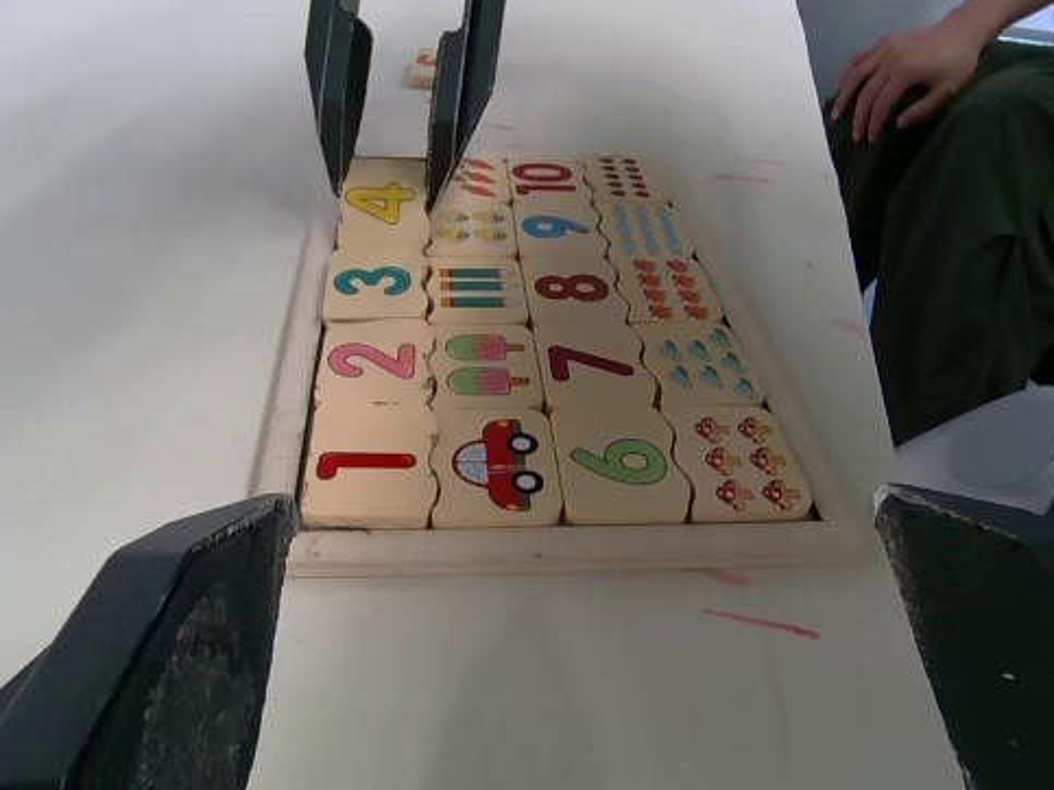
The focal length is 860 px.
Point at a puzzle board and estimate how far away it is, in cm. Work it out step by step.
Location: (529, 380)
Opposite edges: (280, 368), (770, 358)
Span in the image = sqrt((770 - 280)^2 + (368 - 358)^2) = 490 px
True span ≈ 12.9 cm
Distance from the camera = focal length * true span / span in the image = 860 * 12.9 / 490 = 22.6 cm
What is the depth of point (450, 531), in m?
0.178
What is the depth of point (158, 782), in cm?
6.5
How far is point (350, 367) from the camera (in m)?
0.214
